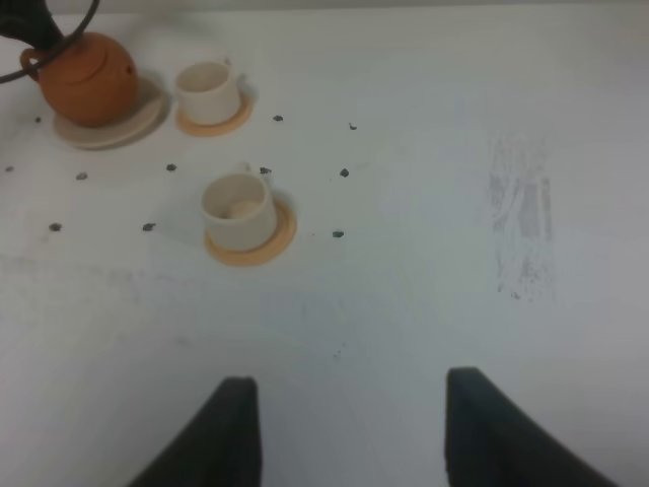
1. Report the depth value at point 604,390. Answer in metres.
Roughly 0.374 m
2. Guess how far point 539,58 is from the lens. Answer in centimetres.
Roughly 59.9 cm
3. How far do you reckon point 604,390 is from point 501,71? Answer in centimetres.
Roughly 33.7 cm
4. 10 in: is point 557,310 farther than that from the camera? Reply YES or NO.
YES
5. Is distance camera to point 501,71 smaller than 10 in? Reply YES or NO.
NO
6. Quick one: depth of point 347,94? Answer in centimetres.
Roughly 59.8 cm
